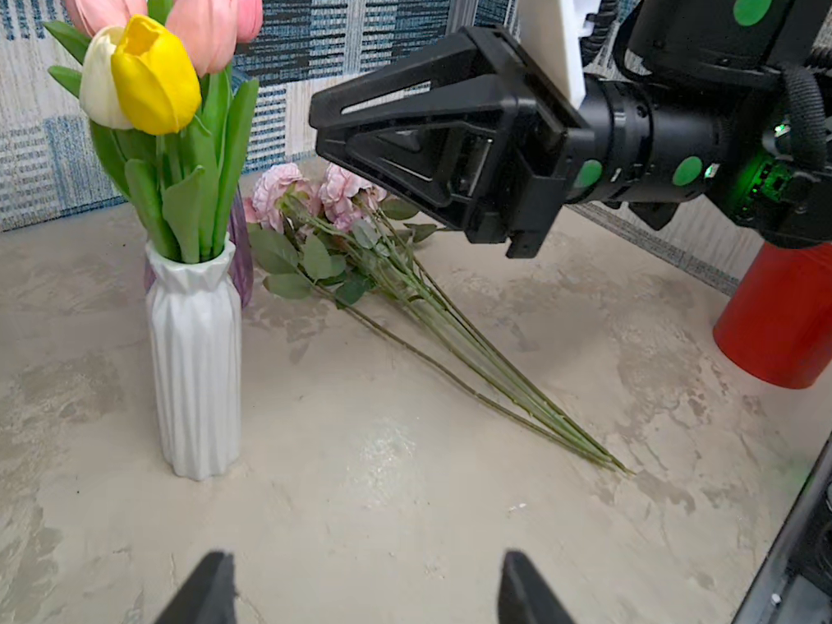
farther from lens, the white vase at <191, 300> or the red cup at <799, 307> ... The red cup
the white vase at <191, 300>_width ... 2.1 inches
